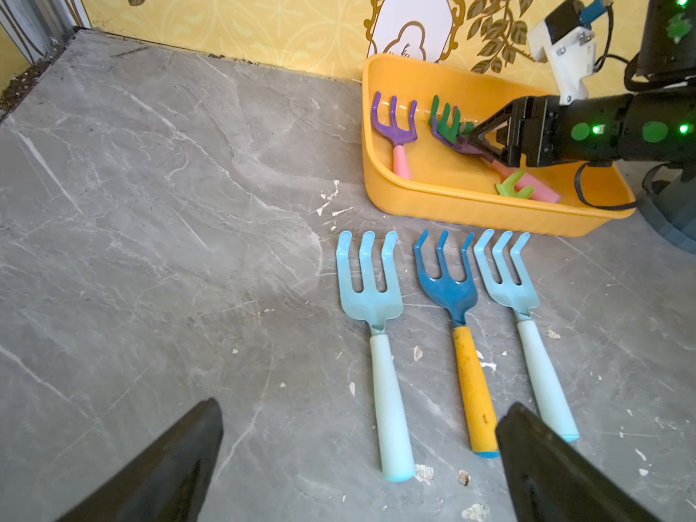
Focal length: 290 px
The distance between the camera and point x=201, y=289 comes out to 10.9 inches.
Relative to the camera, point x=383, y=214 sits at a depth of 14.3 inches.
Between point x=393, y=421 and point x=469, y=361, the one closer to the camera is point x=393, y=421.
A straight line from point x=469, y=361 to point x=41, y=304 would be 14.6 inches long.
Checking point x=150, y=143 against point x=41, y=304, the farther from the camera turns out to be point x=150, y=143.
Along the camera's viewing axis, point x=548, y=370 is 11.1 inches out.
The distance of point x=150, y=143 from point x=383, y=214 is about 11.3 inches.
